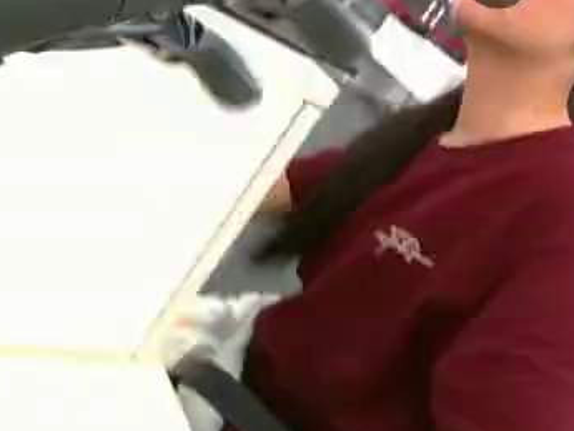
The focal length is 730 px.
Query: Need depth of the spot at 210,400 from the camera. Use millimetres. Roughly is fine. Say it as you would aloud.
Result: six hundred fifty-four millimetres
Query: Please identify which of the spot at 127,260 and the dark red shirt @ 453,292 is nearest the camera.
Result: the spot at 127,260
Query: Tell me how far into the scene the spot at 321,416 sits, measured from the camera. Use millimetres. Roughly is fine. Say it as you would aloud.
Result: six hundred seventy-five millimetres
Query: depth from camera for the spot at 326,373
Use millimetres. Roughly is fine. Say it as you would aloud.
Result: six hundred sixty-six millimetres
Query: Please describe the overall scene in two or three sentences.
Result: A person in a dark red shirt with a small pale logo on the chest is on the right side of the view, with the upper part of the face out of frame. A large, bright white surface fills much of the left side, and dark, blurred objects extend into view along the top and bottom edges. The background is blurred and contains grey, white and red areas.
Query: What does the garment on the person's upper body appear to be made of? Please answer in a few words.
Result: Soft woven or knitted fabric
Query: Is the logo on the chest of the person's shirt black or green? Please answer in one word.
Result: White
